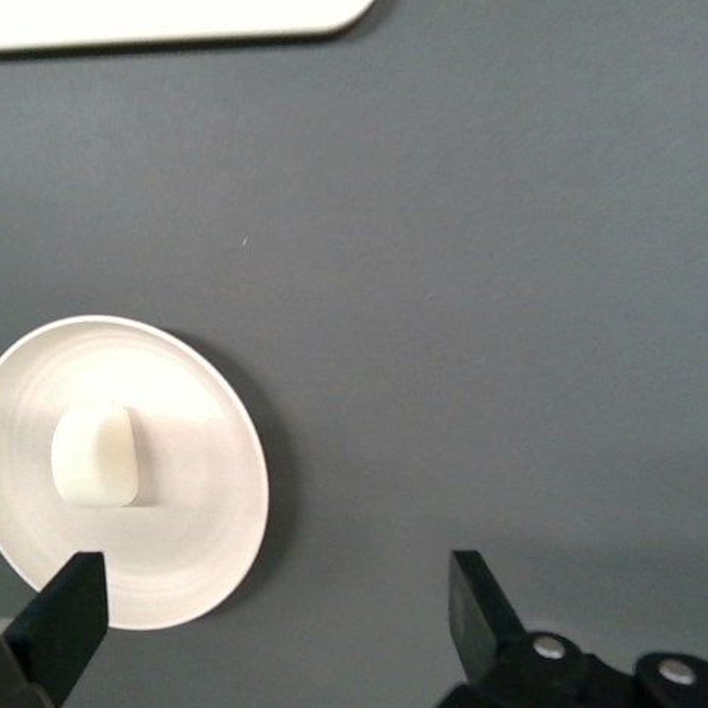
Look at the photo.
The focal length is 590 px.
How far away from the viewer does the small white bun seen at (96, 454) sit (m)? 0.330 m
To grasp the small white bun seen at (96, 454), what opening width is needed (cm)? 5.0 cm
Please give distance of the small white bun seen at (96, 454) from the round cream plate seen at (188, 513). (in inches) 2.9 in
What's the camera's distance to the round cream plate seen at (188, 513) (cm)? 36.8 cm
